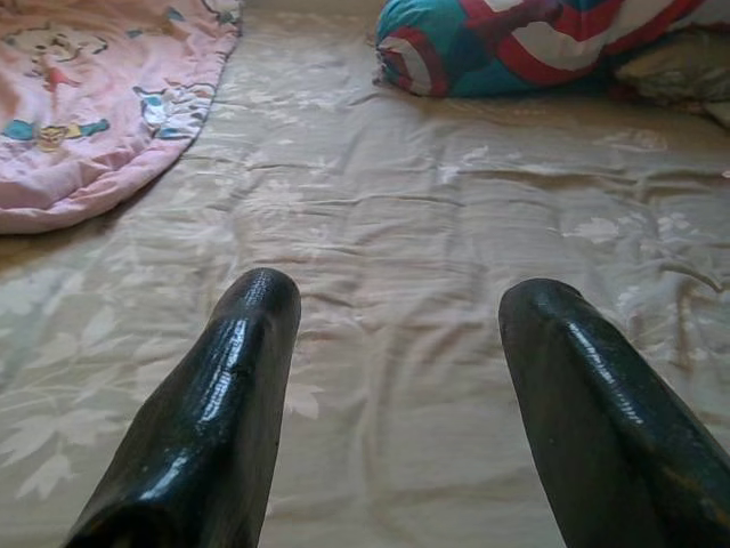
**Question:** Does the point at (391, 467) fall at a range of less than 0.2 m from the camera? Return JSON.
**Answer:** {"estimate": false}

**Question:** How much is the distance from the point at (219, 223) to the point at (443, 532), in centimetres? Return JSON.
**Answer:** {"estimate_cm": 39.6}

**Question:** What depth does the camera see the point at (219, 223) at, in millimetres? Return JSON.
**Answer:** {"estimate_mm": 533}

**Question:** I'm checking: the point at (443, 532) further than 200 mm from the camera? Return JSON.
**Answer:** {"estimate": true}

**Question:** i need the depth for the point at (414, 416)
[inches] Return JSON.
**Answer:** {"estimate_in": 14.2}

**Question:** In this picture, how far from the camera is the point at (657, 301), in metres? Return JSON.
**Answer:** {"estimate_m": 0.482}

